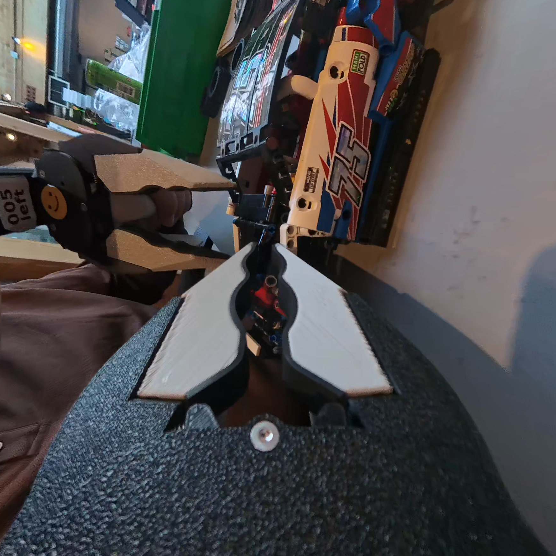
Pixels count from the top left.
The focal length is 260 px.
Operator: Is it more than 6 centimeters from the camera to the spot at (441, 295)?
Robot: Yes
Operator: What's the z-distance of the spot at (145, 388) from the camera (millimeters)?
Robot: 64 millimeters
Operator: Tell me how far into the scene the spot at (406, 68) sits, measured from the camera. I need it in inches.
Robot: 5 inches
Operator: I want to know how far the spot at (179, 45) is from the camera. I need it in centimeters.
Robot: 38 centimeters
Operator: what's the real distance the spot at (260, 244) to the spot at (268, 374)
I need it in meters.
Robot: 0.17 meters
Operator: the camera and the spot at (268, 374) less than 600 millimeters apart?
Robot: Yes
